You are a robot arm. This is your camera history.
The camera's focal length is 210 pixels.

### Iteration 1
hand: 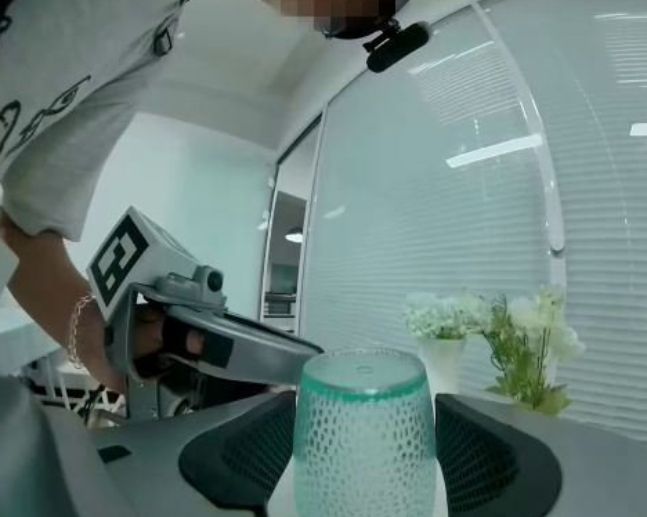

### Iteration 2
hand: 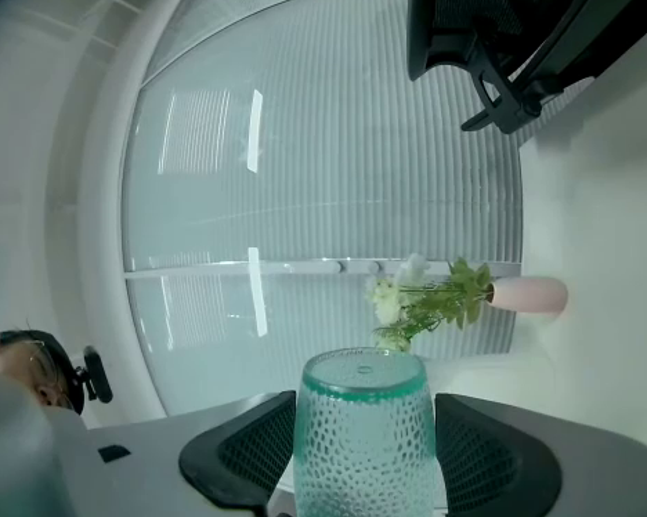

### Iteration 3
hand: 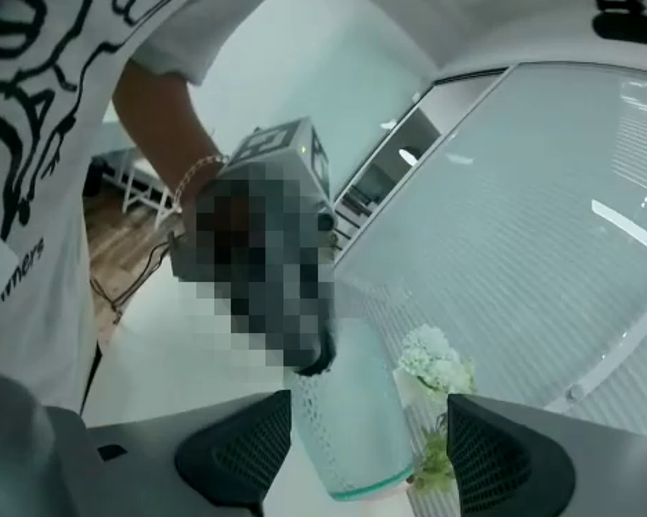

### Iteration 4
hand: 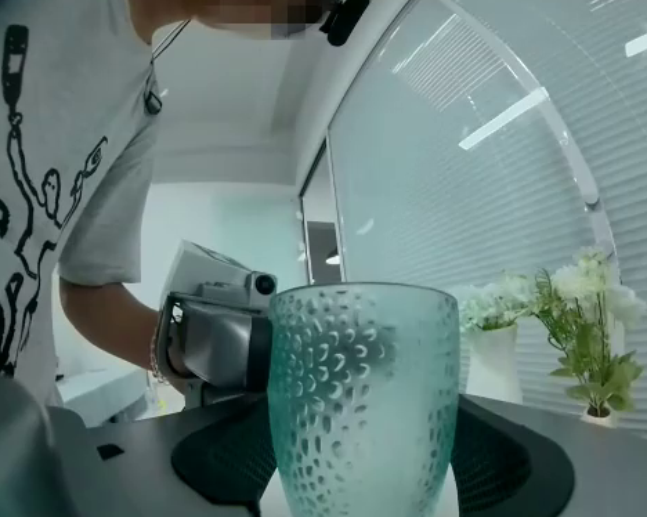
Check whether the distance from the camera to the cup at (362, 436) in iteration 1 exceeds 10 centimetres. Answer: No
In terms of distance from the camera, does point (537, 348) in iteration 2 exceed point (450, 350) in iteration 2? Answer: No
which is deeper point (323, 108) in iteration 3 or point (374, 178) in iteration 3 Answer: Point (374, 178) in iteration 3
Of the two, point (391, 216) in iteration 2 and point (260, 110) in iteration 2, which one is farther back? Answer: Point (260, 110) in iteration 2
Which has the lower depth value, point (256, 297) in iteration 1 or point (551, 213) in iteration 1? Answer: Point (551, 213) in iteration 1
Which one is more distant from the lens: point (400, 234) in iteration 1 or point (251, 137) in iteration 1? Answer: Point (251, 137) in iteration 1
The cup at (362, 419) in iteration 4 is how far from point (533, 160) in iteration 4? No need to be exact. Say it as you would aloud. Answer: Fifty-eight centimetres
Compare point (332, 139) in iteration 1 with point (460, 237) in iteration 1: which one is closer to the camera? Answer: Point (460, 237) in iteration 1
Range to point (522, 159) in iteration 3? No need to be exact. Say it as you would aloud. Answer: Fifty-one centimetres
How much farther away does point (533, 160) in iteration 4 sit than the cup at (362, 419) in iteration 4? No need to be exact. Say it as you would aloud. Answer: Twenty-six centimetres
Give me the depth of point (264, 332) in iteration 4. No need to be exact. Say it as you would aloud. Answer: Seven centimetres
